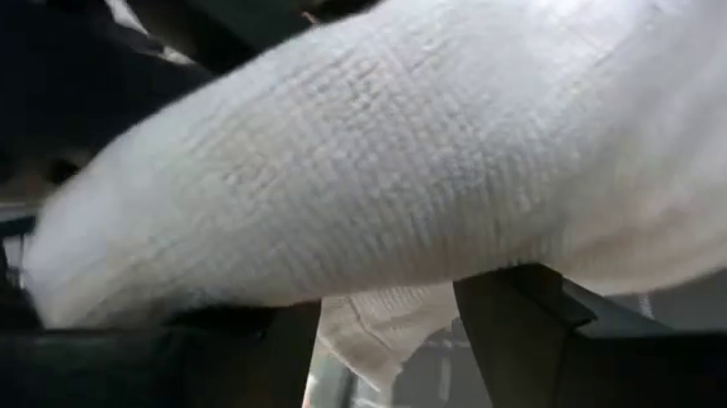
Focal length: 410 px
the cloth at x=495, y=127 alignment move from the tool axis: 14 millimeters right, then 40 millimeters up
